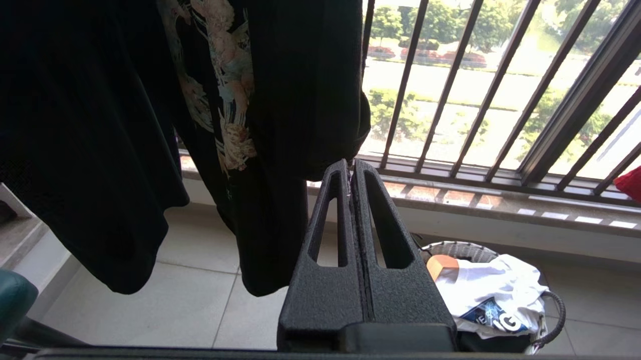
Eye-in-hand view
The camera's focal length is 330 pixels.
(1) Tell me the distance between the camera and the laundry basket at (466,247).
Solution: Looking through the camera, the laundry basket at (466,247) is about 86cm away.
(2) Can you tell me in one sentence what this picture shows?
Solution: A black gripper points toward a barred window on what looks like a balcony, with dark clothes hanging on the left and a basket of laundry on the floor.
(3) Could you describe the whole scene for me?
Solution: Dark garments, one with a floral patterned strip, hang on the left above a pale tiled floor. A basket holding white fabric with some printing sits on the right, below a window with dark bars. Sunlit greenery and a road can be seen outside, and a black two-fingered gripper reaches in from the bottom.
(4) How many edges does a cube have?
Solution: A cube has twelve edges.
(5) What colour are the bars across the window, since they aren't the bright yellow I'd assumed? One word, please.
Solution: Dark
